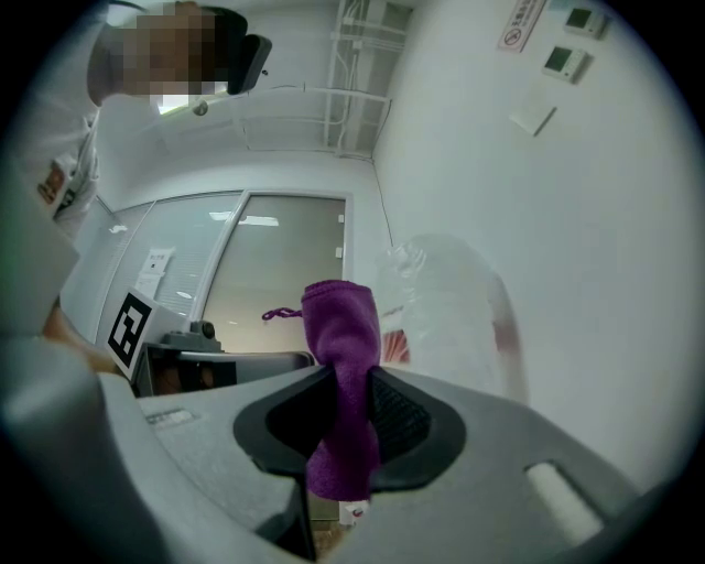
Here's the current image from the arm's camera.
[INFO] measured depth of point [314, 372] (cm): 9
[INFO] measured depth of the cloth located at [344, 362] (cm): 10
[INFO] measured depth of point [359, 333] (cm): 11
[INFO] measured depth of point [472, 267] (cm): 27
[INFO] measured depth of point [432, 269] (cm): 26
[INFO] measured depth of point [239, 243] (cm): 110
